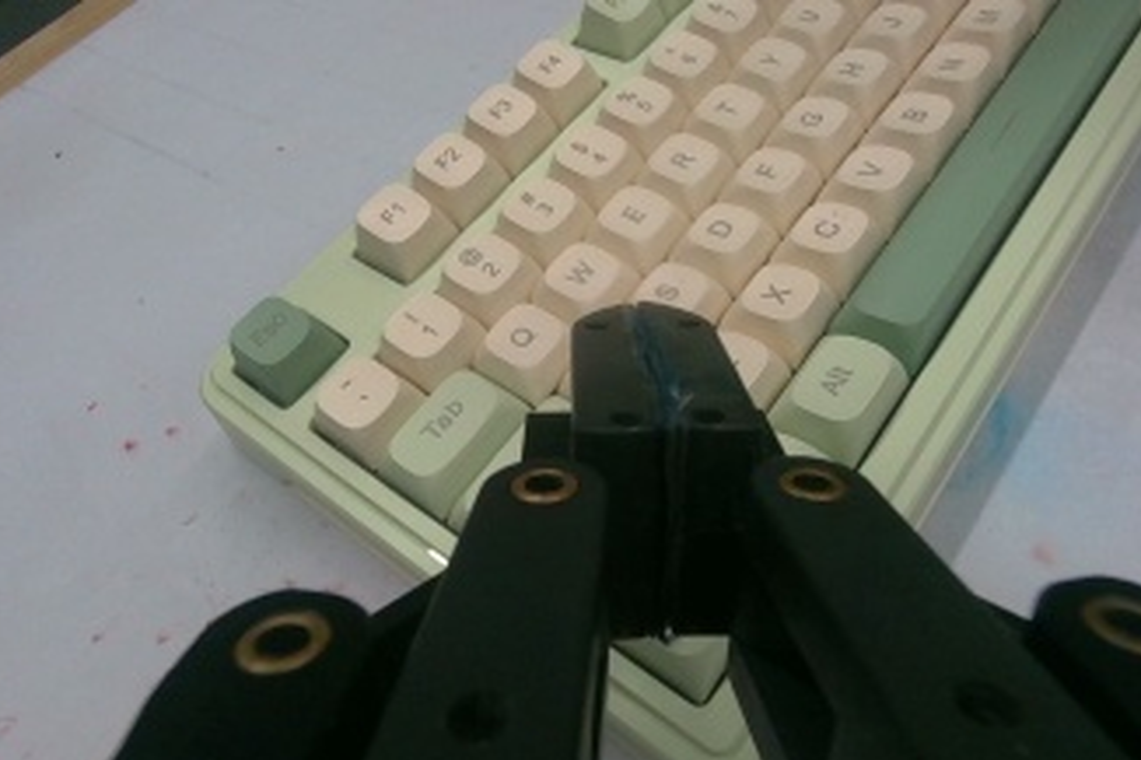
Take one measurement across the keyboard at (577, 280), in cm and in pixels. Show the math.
Physical size ~ 17.7 cm
Edge pixels: (238, 319), (1093, 221)
Size in the image = sqrt((1093 - 238)**2 + (319 - 221)**2) = 861 px
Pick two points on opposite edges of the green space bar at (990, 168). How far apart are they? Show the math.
Physical size ~ 1.7 cm
Edge pixels: (958, 147), (1028, 194)
Size in the image = sqrt((1028 - 958)**2 + (194 - 147)**2) = 84 px
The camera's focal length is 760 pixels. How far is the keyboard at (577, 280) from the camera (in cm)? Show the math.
Depth = focal length * physical size / size in the image = 760 * 17.7 / 861 = 15.6 cm
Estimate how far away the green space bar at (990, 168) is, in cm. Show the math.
Depth = focal length * physical size / size in the image = 760 * 1.7 / 84 = 15.4 cm
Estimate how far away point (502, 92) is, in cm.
18.3
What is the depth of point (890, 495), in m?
0.128
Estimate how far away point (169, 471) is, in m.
0.194
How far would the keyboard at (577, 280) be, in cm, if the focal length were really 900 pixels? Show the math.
Depth = focal length * physical size / size in the image = 900 * 17.7 / 861 = 18.5 cm
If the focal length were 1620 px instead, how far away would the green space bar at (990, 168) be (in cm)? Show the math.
Depth = focal length * physical size / size in the image = 1620 * 1.7 / 84 = 32.8 cm
